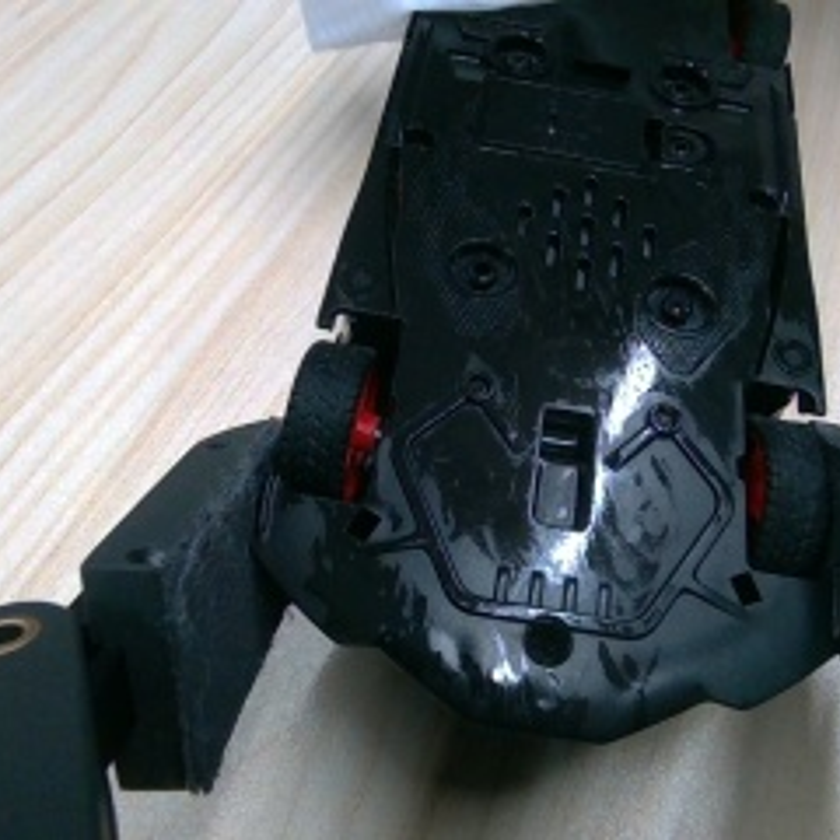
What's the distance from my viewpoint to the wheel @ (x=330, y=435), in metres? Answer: Its depth is about 0.084 metres.
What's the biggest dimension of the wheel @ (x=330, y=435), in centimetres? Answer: About 1.7 centimetres.
